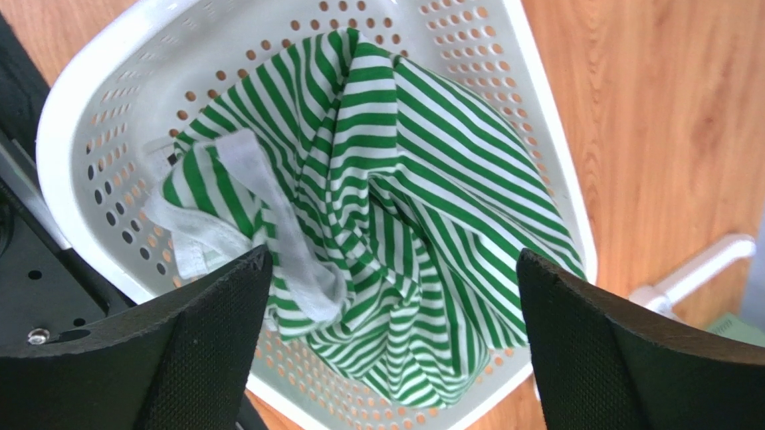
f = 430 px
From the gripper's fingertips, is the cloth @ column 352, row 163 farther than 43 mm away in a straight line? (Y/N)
Y
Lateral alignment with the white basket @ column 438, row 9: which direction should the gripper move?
right
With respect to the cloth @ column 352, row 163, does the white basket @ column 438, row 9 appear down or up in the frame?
up
